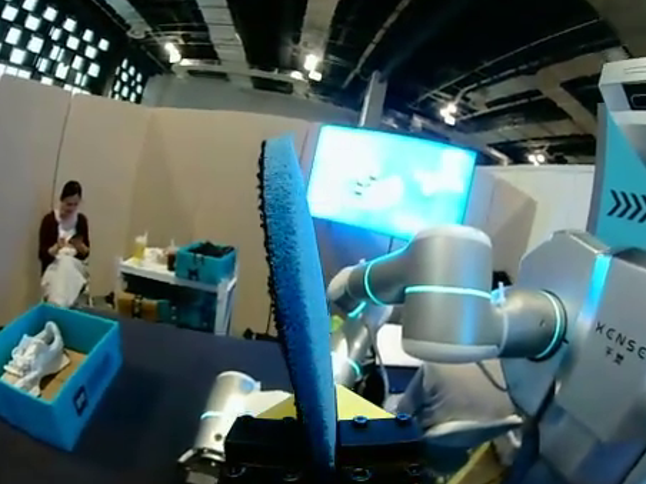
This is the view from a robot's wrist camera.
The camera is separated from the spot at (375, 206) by 191 cm.
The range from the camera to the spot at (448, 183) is 170 cm.
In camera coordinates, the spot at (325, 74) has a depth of 628 cm.
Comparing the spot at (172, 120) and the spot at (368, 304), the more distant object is the spot at (172, 120).
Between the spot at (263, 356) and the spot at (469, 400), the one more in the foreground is the spot at (469, 400).
